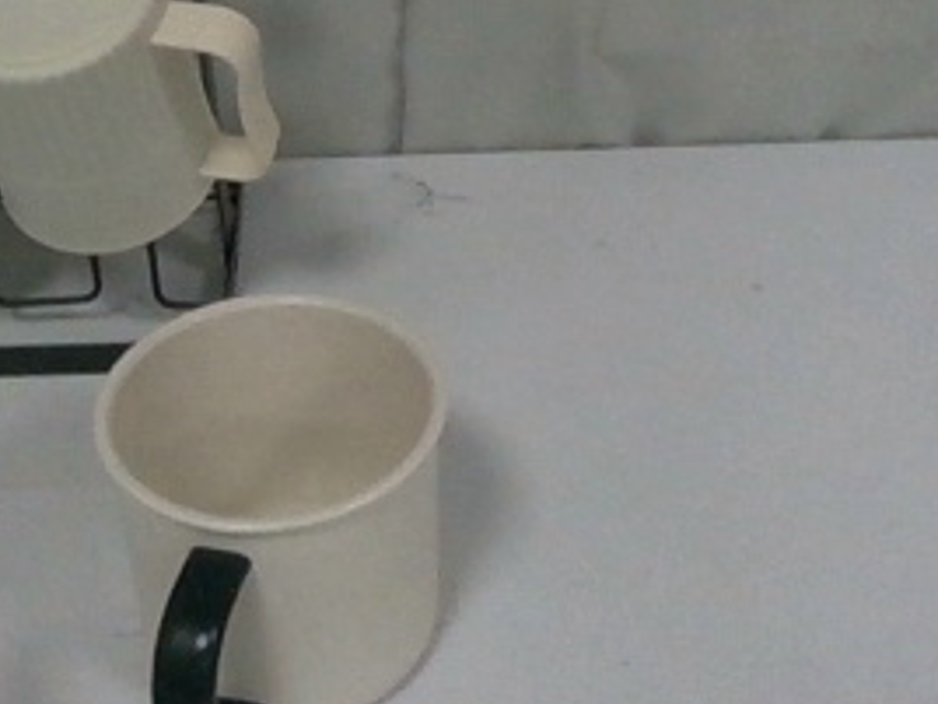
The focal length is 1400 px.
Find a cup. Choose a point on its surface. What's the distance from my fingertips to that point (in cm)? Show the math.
Where the fingertips would meet: at (488, 470), depth: about 10.0 cm
Cup: at (274, 422), depth: about 43.7 cm
Ahead = object depth - fingertip depth = 43.7 - 10.0 = 33.7 cm
Right of the fingertips: about -4.1 cm
Down from the fingertips: about 6.0 cm
Total distance = sqrt(ahead^2 + right^2 + down^2) = sqrt(33.7^2 + (-4.1)^2 + 6.0^2) = 34.5 cm
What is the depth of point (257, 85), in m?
0.451
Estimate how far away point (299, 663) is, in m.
0.370
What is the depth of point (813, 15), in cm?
60.8
